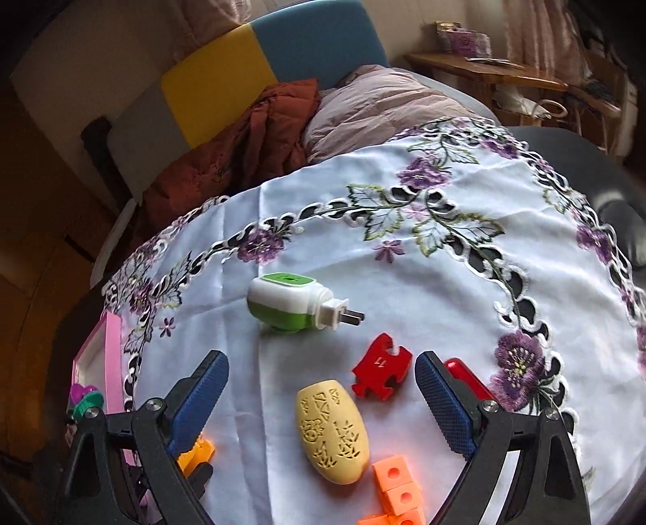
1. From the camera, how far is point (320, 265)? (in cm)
Depth: 23.7 cm.
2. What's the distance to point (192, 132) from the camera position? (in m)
I'd say 0.669 m.
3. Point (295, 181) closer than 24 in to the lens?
Yes.
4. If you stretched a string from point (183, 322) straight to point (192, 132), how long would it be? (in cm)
Close to 76.7 cm.
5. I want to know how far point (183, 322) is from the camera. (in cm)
Looks like 25.5 cm.
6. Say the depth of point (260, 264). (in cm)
Around 26.1 cm.
